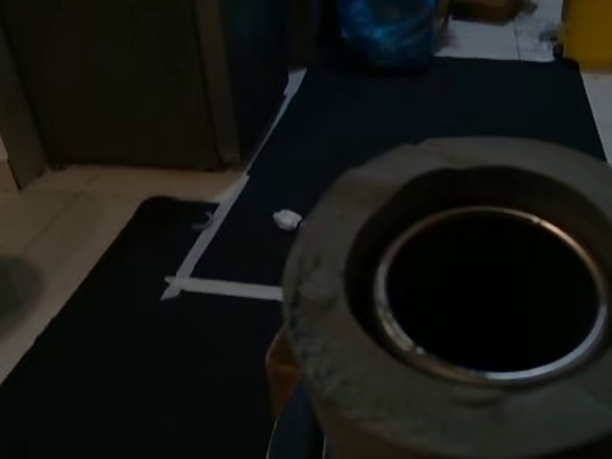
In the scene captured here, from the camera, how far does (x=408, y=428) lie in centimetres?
7.6

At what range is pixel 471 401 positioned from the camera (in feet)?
0.25

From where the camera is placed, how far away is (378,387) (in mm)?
80

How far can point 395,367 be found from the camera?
8.2 centimetres

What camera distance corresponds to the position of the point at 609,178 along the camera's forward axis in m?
0.08

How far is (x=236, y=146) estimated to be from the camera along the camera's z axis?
1.57 meters

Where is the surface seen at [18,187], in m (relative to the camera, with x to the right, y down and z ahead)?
(-0.680, -0.102, 1.612)

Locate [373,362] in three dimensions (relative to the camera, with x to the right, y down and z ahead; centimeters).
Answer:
(0.9, 1.7, 8.3)

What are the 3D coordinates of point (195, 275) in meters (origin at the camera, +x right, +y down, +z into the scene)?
(-0.214, 0.091, 1.312)

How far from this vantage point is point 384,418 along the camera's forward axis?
77mm

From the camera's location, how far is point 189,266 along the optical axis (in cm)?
133.6

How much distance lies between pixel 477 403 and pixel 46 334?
48.88 inches

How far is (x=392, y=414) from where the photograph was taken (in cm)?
7.8
